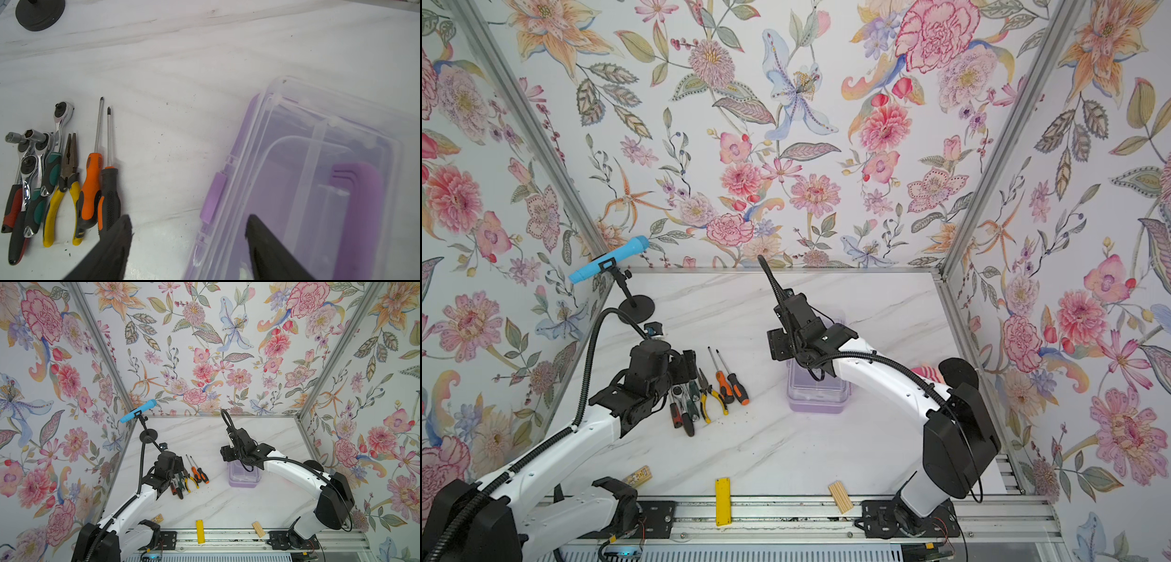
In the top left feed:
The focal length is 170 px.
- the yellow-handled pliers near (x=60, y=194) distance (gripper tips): 276 mm.
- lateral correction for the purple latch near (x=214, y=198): Right.
